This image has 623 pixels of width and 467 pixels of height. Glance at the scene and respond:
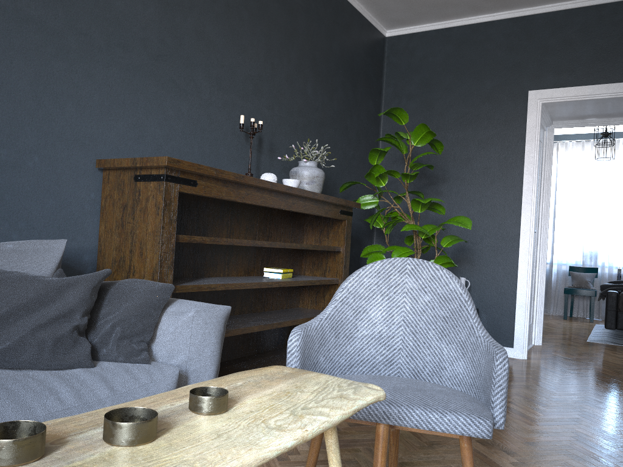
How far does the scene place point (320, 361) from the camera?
1763 millimetres

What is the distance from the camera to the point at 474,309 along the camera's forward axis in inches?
67.6

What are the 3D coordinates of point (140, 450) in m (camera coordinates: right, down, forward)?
(-0.22, 0.27, 0.70)

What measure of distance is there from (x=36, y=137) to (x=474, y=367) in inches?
76.4

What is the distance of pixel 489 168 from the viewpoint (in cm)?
477

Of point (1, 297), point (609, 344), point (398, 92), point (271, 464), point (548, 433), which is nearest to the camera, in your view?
point (1, 297)

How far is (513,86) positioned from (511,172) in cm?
76

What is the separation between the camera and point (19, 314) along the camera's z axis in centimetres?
155

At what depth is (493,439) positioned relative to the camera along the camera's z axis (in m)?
2.46

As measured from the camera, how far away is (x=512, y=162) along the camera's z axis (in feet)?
15.3

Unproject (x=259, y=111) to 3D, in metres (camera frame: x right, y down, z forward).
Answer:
(-0.35, -0.87, 3.59)

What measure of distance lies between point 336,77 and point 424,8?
1084mm

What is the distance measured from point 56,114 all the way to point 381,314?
1.63 m

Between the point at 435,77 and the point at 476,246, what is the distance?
5.35 feet

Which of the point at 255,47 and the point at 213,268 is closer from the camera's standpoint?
the point at 213,268

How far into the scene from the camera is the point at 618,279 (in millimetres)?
8242

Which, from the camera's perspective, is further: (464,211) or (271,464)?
(464,211)

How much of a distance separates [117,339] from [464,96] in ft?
13.4

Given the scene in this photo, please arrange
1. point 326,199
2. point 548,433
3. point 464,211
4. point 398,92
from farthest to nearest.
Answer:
point 398,92, point 464,211, point 326,199, point 548,433

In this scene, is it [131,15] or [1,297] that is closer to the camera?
[1,297]

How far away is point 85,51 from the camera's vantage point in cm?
244

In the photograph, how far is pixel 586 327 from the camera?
7.15 m

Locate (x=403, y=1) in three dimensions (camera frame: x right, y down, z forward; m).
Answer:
(0.80, -2.08, 4.66)
